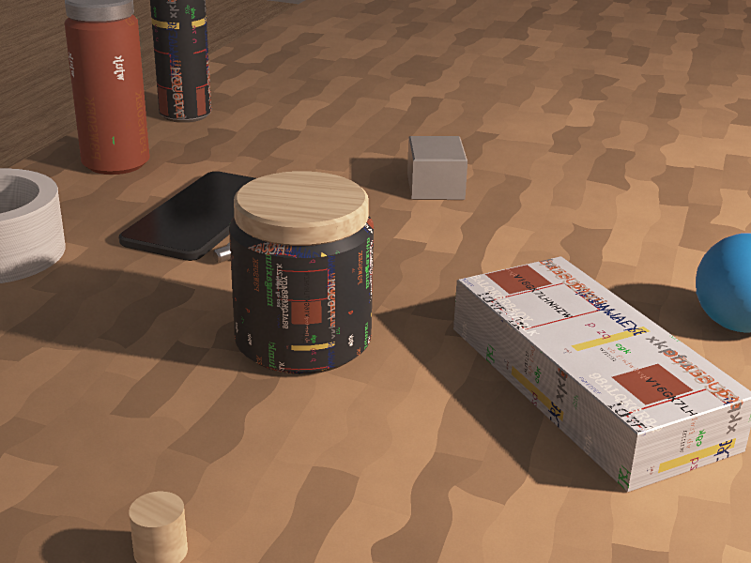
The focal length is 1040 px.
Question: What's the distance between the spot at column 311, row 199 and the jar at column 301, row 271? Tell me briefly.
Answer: About 4.9 cm apart.

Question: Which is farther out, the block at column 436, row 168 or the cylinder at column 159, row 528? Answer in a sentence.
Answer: The block is further away.

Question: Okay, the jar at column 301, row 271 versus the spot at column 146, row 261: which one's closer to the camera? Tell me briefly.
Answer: the jar at column 301, row 271

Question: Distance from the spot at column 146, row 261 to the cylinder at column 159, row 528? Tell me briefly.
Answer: Straight line: 32.8 cm.

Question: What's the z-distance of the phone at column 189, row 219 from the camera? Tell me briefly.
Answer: About 82.7 cm from the camera.

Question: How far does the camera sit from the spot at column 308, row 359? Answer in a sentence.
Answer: The depth is 63.9 cm.

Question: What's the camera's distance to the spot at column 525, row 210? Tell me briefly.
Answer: Depth: 87.6 cm.

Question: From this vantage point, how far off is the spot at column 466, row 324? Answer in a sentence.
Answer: Its depth is about 68.3 cm.

